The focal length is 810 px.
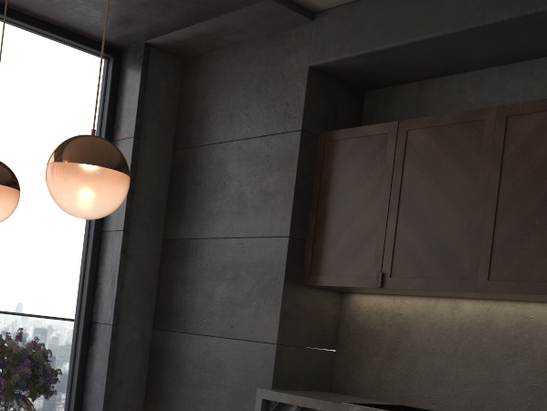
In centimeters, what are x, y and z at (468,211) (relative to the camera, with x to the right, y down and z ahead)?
(92, 3, 388)

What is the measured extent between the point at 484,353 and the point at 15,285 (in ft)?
9.21

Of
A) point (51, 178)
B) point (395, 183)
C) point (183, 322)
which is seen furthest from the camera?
point (183, 322)

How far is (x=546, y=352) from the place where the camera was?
3797 millimetres

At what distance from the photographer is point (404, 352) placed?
14.4 ft

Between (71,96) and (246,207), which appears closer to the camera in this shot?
(246,207)

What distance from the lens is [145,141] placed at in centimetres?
532

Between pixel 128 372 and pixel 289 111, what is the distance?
6.37ft

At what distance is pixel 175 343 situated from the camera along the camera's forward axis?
5.07 meters

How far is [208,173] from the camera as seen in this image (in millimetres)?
5144

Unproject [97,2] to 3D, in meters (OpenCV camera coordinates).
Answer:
(-1.00, -1.13, 4.77)

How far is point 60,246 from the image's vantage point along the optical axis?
515 cm

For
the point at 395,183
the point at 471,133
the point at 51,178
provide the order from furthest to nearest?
the point at 395,183 → the point at 471,133 → the point at 51,178

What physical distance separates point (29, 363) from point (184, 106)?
128 inches

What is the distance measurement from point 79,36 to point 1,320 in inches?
72.9

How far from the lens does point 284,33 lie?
4.87m

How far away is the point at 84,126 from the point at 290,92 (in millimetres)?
1450

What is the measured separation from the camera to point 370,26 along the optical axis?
4380 mm

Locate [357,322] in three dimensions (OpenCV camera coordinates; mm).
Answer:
(490, 678, 4660)

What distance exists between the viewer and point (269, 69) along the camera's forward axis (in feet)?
16.1

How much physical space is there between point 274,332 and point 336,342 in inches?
19.2

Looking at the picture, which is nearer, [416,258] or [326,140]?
[416,258]

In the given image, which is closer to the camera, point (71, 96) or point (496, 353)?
point (496, 353)
